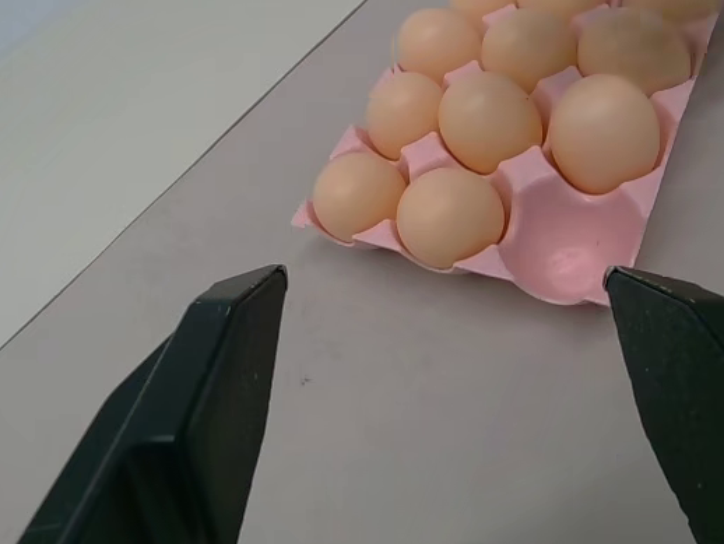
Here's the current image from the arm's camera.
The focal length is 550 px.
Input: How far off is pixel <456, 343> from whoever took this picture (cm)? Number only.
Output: 20.6
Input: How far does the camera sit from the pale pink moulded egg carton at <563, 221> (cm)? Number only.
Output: 20.4
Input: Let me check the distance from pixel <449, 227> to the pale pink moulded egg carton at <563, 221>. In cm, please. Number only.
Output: 4.7
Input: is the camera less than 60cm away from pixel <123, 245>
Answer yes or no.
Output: yes
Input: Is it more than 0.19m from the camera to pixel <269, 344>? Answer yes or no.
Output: no
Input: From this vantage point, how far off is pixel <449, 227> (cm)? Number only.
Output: 19.3
